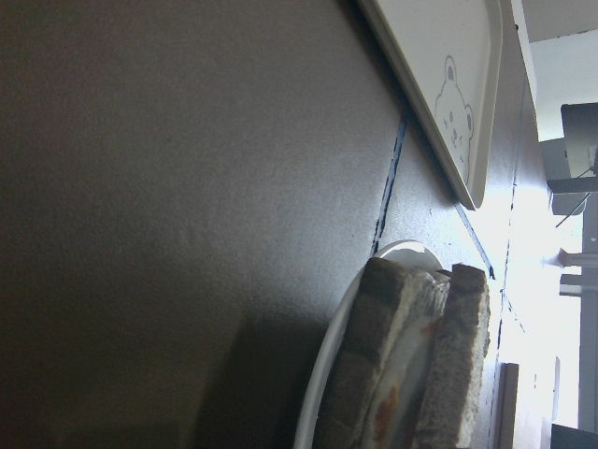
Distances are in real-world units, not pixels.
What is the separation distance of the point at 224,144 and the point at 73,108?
5.6 cm

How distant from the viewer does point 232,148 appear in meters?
0.163

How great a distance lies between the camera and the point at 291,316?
0.640 ft

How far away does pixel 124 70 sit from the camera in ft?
0.416

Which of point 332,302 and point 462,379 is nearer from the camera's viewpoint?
point 462,379

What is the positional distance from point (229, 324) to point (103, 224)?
6.2cm

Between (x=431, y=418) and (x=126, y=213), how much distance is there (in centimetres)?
13.3

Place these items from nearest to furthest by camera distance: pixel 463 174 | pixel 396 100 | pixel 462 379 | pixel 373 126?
pixel 462 379
pixel 373 126
pixel 396 100
pixel 463 174

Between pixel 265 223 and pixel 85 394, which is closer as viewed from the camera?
pixel 85 394

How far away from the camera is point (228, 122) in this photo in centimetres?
16.2

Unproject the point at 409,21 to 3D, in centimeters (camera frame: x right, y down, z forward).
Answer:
(7.7, -14.3, 30.3)

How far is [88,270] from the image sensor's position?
4.65 inches

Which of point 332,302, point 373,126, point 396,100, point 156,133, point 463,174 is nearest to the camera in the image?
point 156,133

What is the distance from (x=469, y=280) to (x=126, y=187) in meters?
0.143

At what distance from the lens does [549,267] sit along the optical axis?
41.35 inches

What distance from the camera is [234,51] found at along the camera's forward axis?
16.4 centimetres

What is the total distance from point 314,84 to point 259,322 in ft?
0.374

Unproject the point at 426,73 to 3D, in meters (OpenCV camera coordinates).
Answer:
(0.097, -0.117, 0.332)

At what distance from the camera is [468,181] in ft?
1.399

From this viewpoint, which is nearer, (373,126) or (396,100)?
(373,126)

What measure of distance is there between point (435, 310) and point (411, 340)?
0.023 metres

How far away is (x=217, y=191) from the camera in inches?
6.19

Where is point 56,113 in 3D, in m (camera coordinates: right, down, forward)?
(-0.062, -0.029, 0.111)
